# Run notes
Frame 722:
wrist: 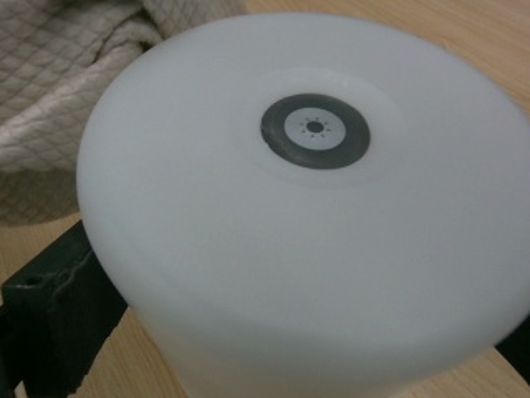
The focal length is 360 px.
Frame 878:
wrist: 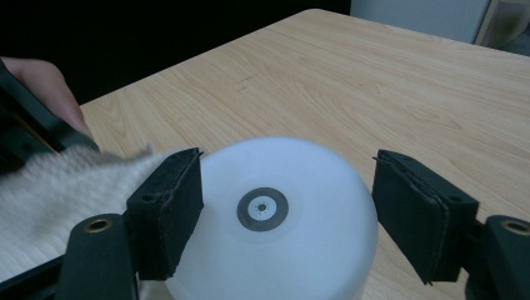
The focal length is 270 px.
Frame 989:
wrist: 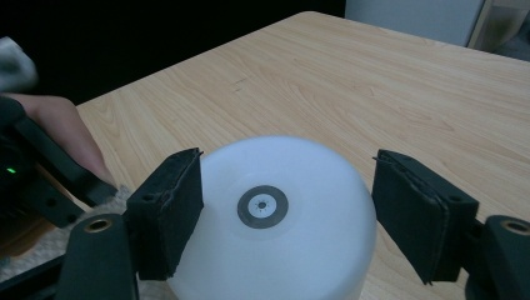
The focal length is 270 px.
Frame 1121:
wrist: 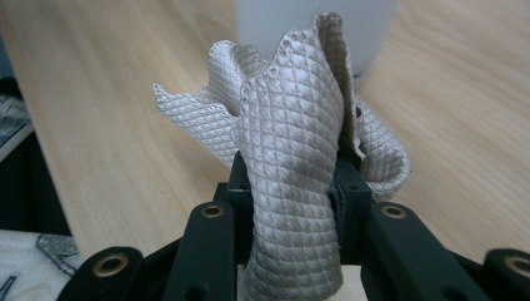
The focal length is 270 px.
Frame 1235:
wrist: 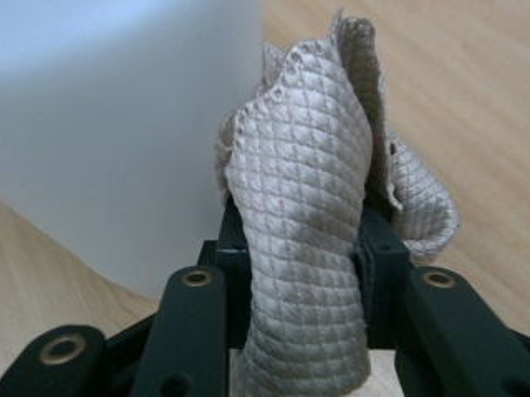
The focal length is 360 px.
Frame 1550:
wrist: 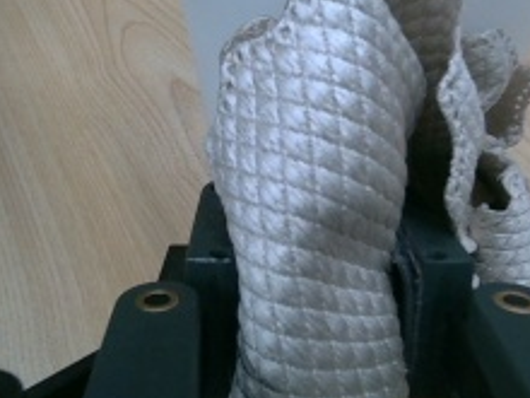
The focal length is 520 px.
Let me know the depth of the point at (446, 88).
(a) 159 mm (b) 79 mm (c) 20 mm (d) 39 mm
(b)
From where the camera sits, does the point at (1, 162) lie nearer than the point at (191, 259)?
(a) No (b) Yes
(a)
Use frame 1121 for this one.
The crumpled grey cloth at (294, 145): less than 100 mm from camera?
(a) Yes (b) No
(a)
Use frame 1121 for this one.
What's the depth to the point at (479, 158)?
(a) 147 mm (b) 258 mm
(a)
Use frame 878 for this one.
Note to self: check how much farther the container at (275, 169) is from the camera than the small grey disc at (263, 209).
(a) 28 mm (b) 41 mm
(a)
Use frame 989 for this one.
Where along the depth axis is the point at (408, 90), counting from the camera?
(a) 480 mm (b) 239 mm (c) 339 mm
(c)
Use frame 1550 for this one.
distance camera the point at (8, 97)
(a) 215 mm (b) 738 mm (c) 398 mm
(a)
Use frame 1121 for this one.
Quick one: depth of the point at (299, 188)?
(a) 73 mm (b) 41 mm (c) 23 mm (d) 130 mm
(a)
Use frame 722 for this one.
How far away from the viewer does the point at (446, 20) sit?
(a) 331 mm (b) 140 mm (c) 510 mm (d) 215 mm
(a)
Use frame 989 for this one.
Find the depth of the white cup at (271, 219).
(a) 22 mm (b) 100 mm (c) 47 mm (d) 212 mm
(b)
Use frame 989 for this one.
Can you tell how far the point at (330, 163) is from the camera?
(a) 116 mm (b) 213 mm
(a)
